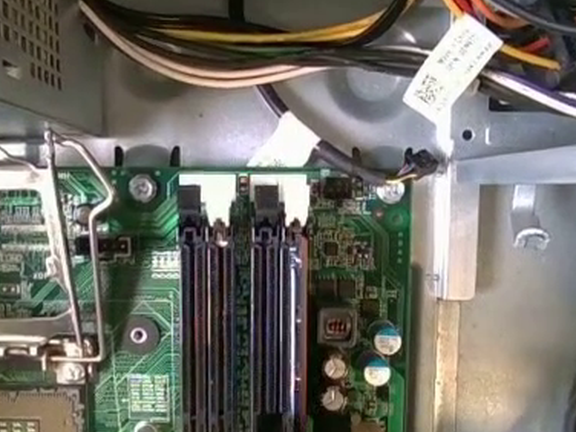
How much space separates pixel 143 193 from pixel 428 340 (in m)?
0.100

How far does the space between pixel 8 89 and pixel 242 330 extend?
91 millimetres

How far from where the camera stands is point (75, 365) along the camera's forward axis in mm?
174

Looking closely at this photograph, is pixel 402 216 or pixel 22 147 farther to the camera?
pixel 402 216

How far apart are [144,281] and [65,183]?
36 millimetres

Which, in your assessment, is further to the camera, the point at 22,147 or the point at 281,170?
the point at 281,170

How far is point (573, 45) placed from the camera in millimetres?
162

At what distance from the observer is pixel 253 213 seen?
0.168 metres

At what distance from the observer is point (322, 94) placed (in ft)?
0.613

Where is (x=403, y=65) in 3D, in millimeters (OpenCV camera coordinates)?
(32, -42, 174)

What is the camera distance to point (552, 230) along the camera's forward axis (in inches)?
7.88

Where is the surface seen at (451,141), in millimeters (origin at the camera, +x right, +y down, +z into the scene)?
(48, -22, 185)

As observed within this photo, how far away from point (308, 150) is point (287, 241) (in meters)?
0.029

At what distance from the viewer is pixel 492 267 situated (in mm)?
199

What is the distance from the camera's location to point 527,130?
184 millimetres

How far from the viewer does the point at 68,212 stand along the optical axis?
0.164 meters

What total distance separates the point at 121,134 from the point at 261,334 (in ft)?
0.242

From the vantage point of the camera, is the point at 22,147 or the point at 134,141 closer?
the point at 22,147

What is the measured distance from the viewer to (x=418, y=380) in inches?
7.62

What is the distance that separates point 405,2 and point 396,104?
0.108 feet

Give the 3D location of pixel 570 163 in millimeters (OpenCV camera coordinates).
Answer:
(51, -9, 113)
